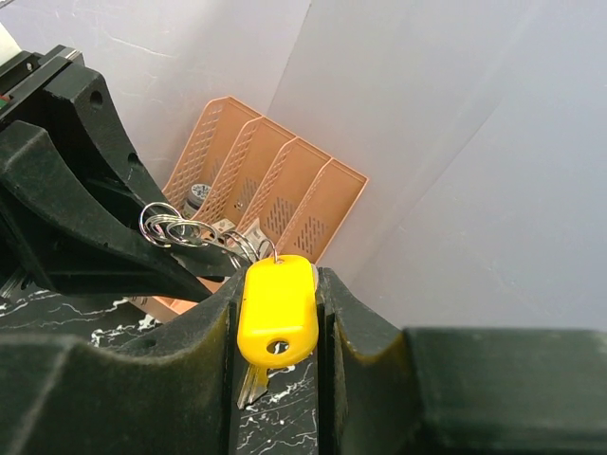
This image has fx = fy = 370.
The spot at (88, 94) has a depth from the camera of 14.4 cm.
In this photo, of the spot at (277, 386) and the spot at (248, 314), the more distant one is the spot at (277, 386).
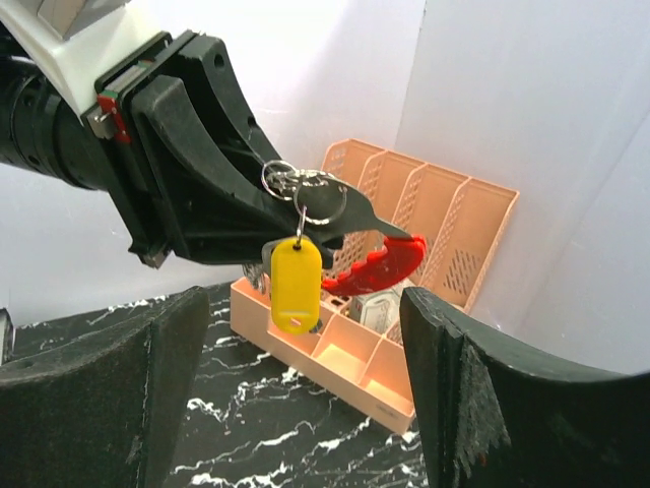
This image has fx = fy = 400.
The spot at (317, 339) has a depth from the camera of 60.6 cm.
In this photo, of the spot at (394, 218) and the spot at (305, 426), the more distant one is the spot at (394, 218).
